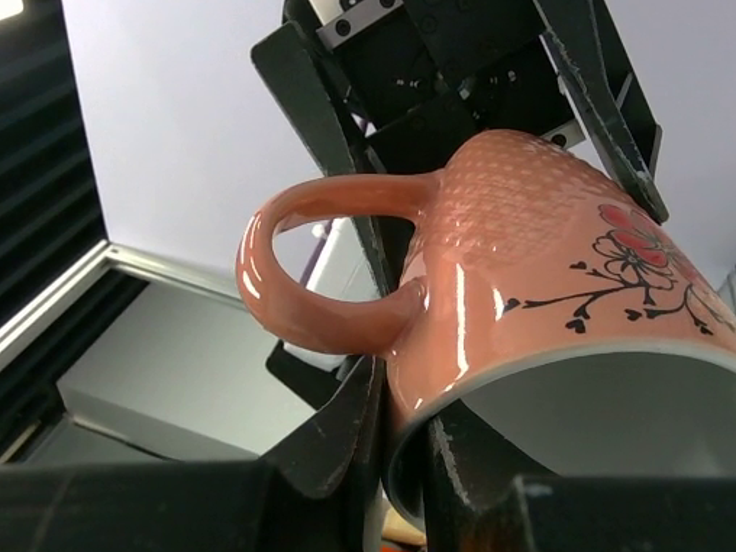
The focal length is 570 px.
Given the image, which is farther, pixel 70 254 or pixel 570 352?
pixel 70 254

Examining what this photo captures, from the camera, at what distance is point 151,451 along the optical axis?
300.7 centimetres

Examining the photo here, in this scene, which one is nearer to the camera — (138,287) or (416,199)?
(416,199)

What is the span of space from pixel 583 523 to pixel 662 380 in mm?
128

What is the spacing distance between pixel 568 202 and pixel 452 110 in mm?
100

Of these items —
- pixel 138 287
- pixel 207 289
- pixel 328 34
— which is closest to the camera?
pixel 328 34

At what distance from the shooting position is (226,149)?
804mm

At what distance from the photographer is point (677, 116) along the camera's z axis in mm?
578

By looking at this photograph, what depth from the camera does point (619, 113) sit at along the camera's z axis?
6.33 inches

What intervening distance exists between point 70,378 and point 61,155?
112.6 centimetres

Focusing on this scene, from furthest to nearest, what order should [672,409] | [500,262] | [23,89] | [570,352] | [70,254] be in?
[70,254] > [23,89] > [672,409] > [500,262] > [570,352]

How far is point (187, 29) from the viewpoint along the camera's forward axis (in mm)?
706

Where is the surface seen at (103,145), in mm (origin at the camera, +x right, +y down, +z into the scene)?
(-397, -196, 880)

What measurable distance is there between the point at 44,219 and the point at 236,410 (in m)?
1.219

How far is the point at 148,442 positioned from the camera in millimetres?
2967

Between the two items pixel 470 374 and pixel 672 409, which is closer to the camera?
pixel 470 374

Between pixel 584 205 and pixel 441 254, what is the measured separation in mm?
35

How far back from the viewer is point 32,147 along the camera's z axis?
2428mm

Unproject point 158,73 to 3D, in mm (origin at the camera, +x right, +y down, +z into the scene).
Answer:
(-273, -266, 762)

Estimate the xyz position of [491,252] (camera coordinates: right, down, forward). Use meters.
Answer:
(0.026, -0.005, 0.119)

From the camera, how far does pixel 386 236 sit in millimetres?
196

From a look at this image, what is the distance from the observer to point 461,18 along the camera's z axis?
201 millimetres

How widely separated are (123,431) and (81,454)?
25.7cm
